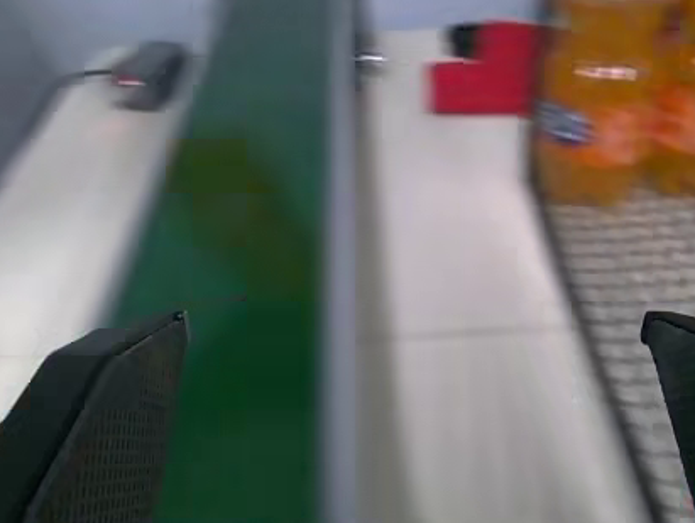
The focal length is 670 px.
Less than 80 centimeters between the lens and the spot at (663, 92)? yes
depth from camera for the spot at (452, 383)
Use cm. about 29.5 centimeters
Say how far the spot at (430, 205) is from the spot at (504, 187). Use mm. about 49 millimeters
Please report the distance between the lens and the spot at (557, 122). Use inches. about 14.4 inches
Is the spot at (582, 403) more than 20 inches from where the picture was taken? no
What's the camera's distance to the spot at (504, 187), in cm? about 40.7 centimeters
